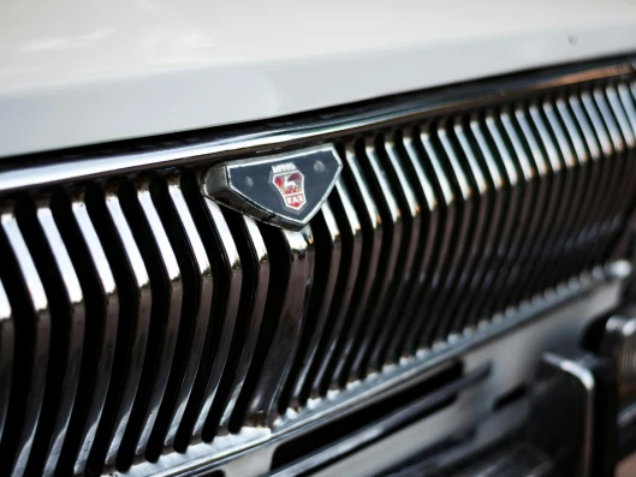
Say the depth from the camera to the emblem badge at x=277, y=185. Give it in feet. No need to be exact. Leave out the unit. 4
